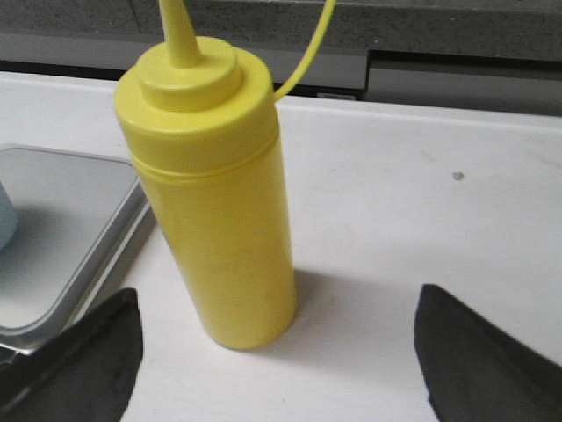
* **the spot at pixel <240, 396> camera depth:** 24 cm.
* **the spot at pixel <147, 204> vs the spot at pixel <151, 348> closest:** The spot at pixel <151, 348>.
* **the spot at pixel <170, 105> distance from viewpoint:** 15 cm.
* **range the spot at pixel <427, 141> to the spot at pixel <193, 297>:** 25 cm.
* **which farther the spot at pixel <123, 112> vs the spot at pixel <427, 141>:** The spot at pixel <427, 141>.
